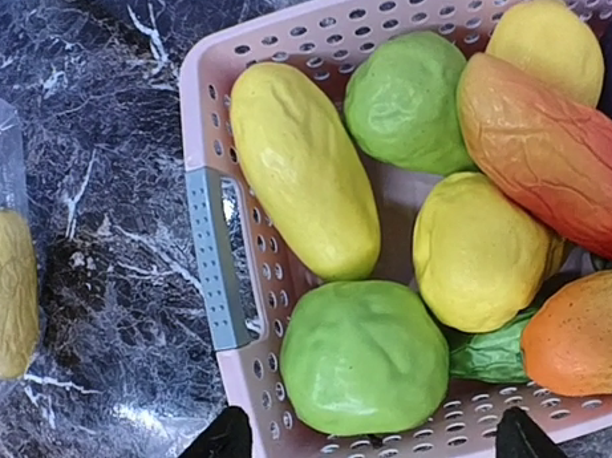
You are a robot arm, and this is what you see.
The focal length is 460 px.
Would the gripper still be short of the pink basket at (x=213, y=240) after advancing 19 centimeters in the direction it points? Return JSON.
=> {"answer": false}
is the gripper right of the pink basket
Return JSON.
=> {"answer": true}
